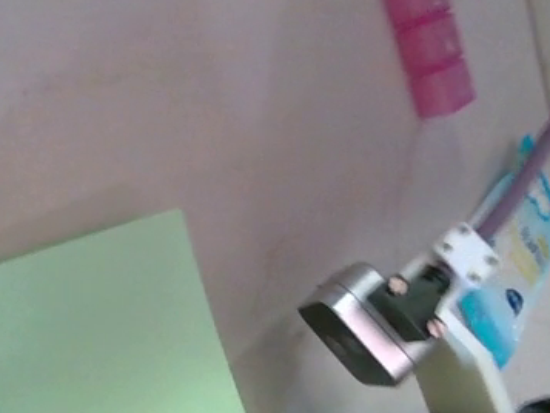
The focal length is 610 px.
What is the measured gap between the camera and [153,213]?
0.224m

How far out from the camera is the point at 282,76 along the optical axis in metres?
0.297

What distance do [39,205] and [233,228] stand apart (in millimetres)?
89

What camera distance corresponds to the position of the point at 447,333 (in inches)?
8.29

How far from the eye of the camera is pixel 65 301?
191 mm

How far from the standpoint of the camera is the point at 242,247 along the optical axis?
0.258 m

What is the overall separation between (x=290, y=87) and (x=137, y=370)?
0.158 m

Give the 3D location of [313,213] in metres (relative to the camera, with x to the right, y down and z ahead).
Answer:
(0.018, 0.004, 0.299)

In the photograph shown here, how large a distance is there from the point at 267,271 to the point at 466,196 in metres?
0.212

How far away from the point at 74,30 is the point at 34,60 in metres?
0.022

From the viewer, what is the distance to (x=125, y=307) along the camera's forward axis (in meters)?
0.207

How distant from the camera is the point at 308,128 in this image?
1.004 ft

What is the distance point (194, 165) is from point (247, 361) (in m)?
0.084

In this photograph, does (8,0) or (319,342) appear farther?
(319,342)

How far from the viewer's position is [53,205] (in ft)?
0.634

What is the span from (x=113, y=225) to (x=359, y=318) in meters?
0.091

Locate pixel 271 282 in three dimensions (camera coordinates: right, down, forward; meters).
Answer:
(-0.002, 0.034, 0.268)

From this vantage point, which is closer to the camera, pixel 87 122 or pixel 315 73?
pixel 87 122

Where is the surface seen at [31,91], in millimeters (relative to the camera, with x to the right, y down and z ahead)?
(-80, -38, 194)

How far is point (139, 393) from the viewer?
206 millimetres

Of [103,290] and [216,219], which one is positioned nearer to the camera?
[103,290]

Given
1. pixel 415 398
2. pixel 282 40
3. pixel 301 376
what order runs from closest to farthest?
pixel 301 376, pixel 282 40, pixel 415 398

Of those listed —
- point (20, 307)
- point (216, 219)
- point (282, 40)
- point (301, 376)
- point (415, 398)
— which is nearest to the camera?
point (20, 307)
